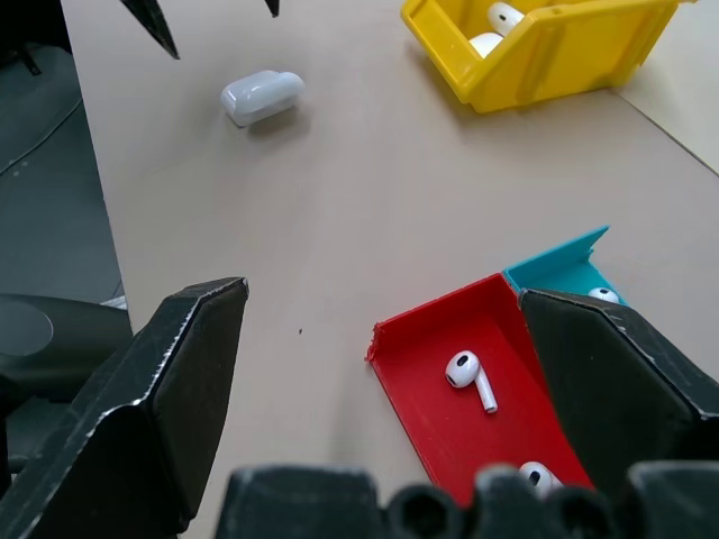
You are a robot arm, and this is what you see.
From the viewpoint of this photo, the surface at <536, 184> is 29 centimeters away.
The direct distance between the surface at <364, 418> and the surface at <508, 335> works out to 8 centimeters.
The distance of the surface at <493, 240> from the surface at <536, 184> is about 6 centimeters.
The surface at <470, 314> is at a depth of 23 centimeters.
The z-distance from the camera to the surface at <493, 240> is 26 centimeters.
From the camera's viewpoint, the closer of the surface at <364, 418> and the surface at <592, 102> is the surface at <364, 418>.
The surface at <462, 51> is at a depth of 30 centimeters.
